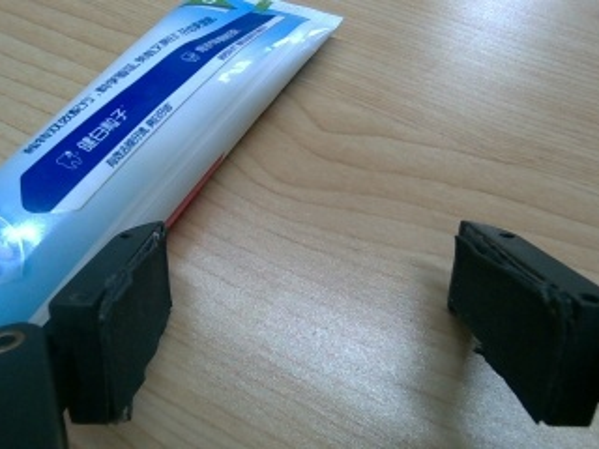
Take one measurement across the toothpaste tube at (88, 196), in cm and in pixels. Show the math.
Actual size: about 3.0 cm
Opposite edges: (35, 136), (120, 231)
Size in the image = sqrt((120 - 35)^2 + (231 - 136)^2) = 127 px
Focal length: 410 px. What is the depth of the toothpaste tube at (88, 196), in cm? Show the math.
Distance from the camera = focal length * actual size / size in the image = 410 * 3.0 / 127 = 9.7 cm
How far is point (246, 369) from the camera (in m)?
0.099
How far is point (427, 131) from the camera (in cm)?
13.4
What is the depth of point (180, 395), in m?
0.096
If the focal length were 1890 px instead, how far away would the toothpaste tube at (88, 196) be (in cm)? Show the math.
Distance from the camera = focal length * actual size / size in the image = 1890 * 3.0 / 127 = 44.6 cm
